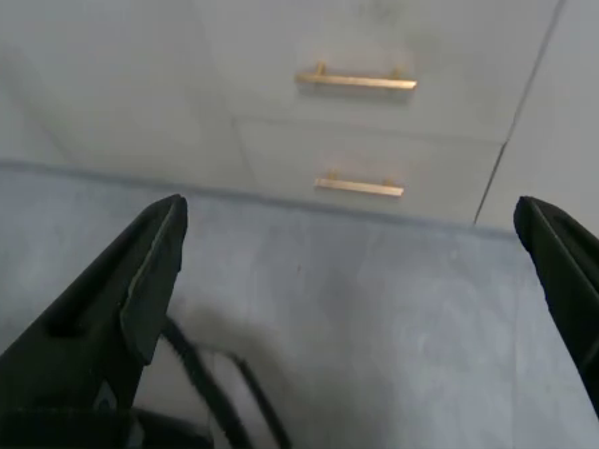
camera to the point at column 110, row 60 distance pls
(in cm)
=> 65.2 cm
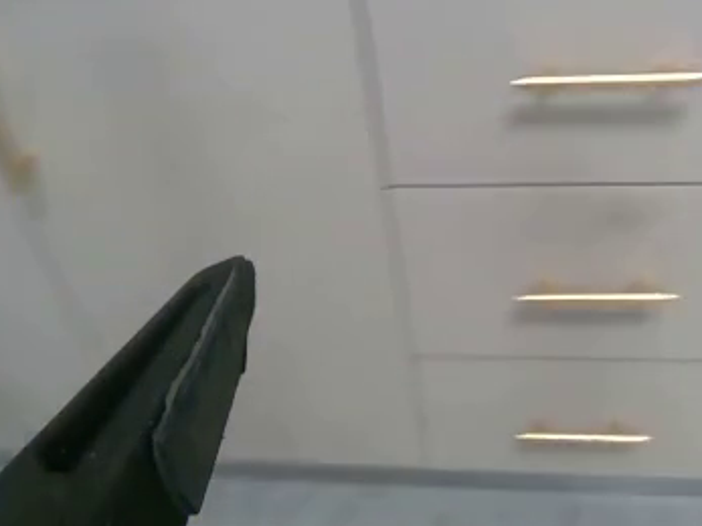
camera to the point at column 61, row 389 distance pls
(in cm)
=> 97.5 cm
